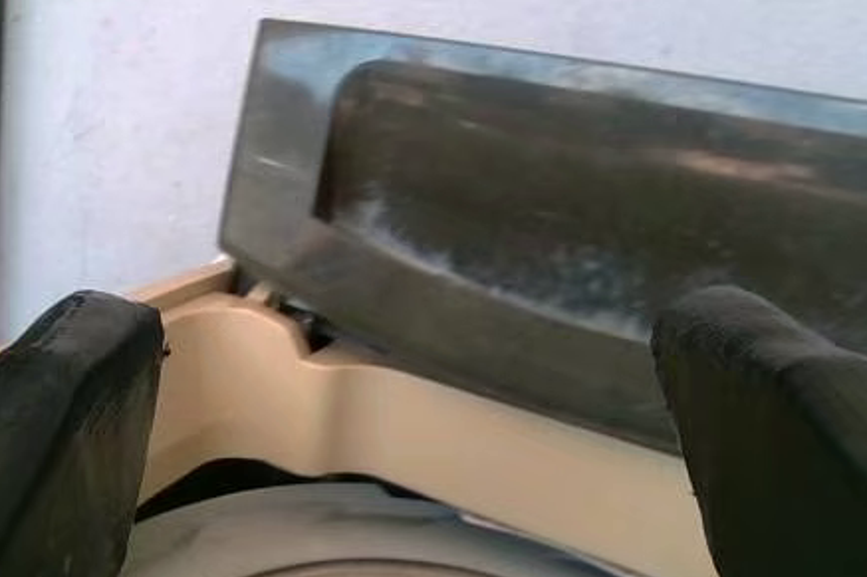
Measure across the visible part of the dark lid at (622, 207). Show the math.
Real span ~ 16.0 cm
Opposite edges: (590, 425), (643, 70)
Span in the image = sqrt((643 - 590)**2 + (425 - 70)**2) = 359 px
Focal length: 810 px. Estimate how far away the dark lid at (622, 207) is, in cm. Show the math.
Distance from the camera = focal length * real span / span in the image = 810 * 16.0 / 359 = 36.1 cm
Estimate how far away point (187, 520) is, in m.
0.443
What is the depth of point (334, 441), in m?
0.436
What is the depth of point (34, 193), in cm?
72.8
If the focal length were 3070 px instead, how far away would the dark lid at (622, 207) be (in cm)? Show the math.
Distance from the camera = focal length * real span / span in the image = 3070 * 16.0 / 359 = 136.8 cm
